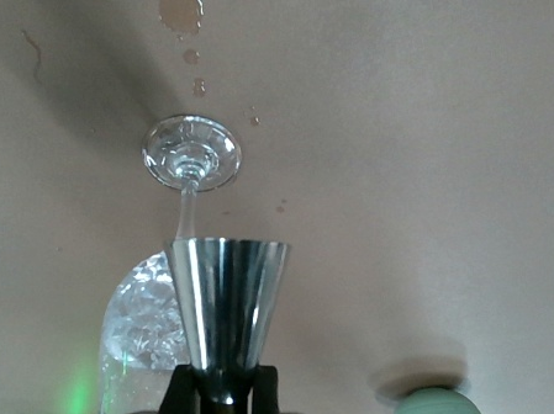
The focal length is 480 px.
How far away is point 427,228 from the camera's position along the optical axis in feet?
1.36

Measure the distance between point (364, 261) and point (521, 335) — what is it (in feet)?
0.87

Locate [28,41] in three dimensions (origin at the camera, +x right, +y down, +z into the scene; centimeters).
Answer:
(-14.3, -9.5, 27.1)

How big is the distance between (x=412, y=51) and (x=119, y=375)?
0.24 metres

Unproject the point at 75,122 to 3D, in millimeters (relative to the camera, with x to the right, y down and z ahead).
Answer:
(-134, -56, 315)

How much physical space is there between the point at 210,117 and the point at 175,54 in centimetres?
4.9

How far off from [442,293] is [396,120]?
24.0 centimetres

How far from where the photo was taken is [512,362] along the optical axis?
63.2 cm

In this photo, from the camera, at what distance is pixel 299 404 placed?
0.71 meters

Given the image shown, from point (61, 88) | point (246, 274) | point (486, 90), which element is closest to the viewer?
point (246, 274)

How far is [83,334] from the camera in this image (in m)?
0.52

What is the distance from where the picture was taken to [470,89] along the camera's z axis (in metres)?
0.31

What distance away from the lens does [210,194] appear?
1.216 feet

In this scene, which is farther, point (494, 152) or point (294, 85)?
point (494, 152)

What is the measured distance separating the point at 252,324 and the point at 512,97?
0.26m

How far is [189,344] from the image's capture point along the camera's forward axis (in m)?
0.15

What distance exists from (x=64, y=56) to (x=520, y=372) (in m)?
0.67

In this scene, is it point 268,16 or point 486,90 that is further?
point 486,90

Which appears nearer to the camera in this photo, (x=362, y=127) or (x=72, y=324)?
(x=362, y=127)

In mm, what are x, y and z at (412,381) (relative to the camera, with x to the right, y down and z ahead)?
(189, 244, 662)

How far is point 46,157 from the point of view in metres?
0.33

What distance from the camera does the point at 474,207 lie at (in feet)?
1.31

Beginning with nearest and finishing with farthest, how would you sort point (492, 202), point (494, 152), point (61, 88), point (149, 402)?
point (149, 402), point (61, 88), point (494, 152), point (492, 202)
